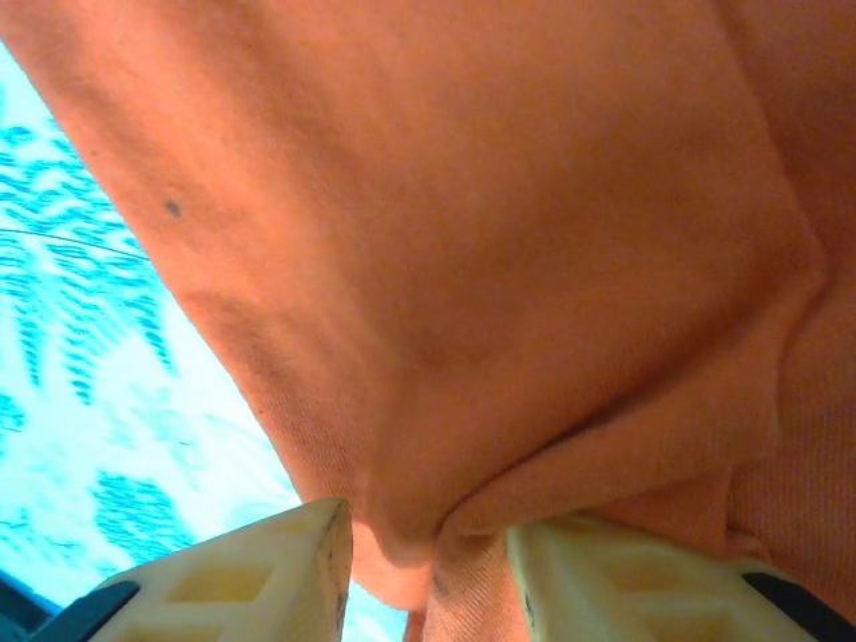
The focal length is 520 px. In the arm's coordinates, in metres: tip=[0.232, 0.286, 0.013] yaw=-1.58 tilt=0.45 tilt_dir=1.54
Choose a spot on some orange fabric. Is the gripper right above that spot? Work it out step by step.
Orange fabric: at (512, 260)
Where the gripper would land: (438, 519)
Gap right in the image ≈ 0.010 m
Gap up in the image ≈ 0.047 m
Image right, in the arm's axes = (cos(yaw), sin(yaw)) = (cos(-1.58), sin(-1.58)) = (-0.009, -1.000)
Image up, in the arm's axes = (-sin(yaw), cos(yaw)) = (1.000, -0.009)
Move = gap right · image right + gap up · image up = 0.010 · (-0.009, -1.000) + 0.047 · (1.000, -0.009) = (0.047, -0.010) m
Target = tip + move = (0.232, 0.286) + (0.047, -0.010) = (0.279, 0.276) m
Distance to move = √(0.047² + (-0.010)²) = 0.048 m
Lined up (within 0.02 m)? 0.048 ≥ 0.02, so no
